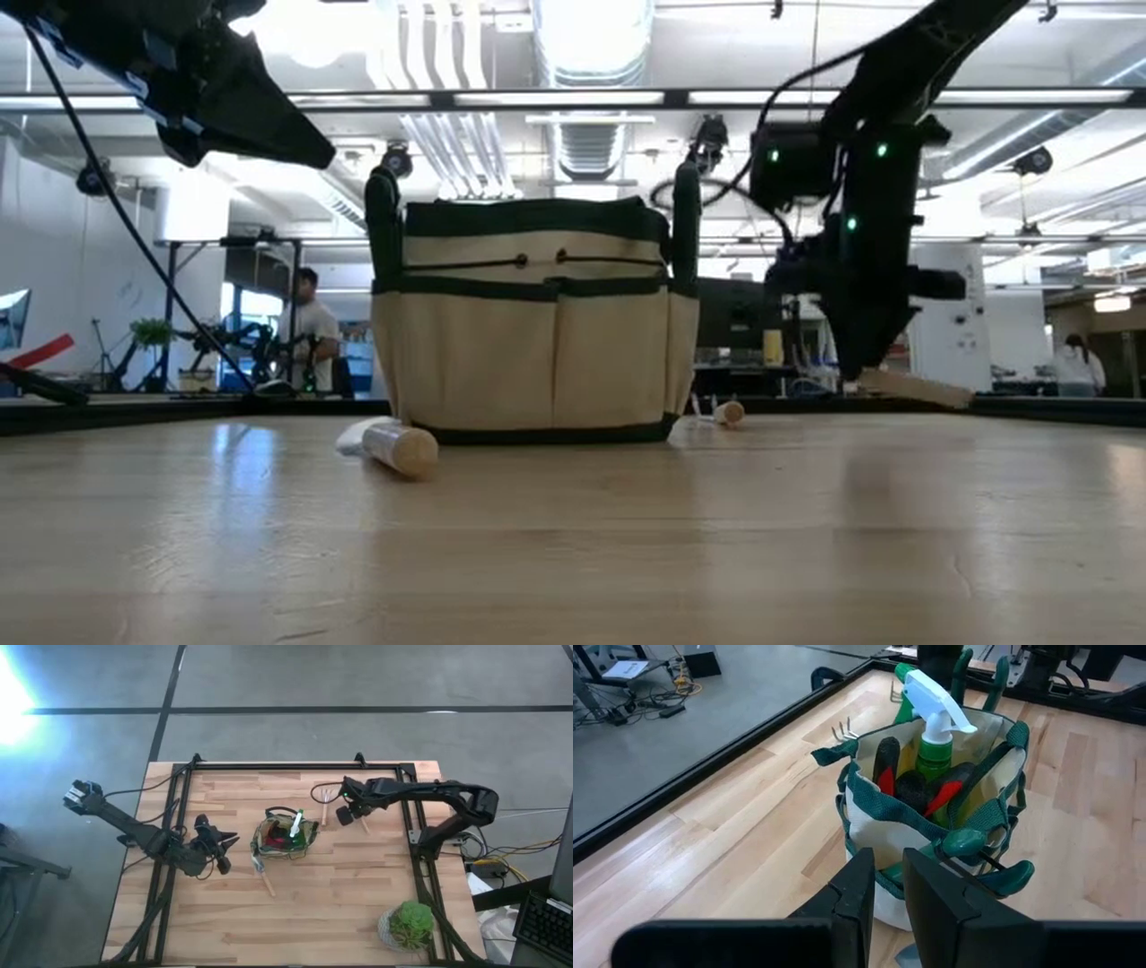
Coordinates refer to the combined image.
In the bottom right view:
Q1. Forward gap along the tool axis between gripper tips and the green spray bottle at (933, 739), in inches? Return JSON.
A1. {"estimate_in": 5.2}

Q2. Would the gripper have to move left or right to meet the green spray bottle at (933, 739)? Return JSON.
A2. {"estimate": "right"}

